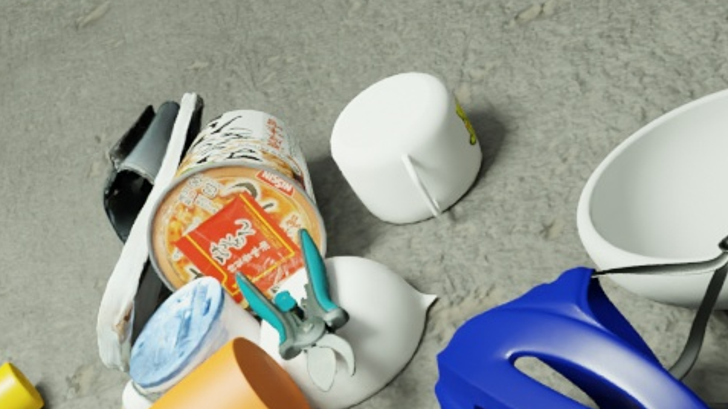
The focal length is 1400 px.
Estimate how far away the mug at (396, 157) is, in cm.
97.6
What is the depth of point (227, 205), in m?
0.948
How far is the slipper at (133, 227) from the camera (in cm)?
106.1
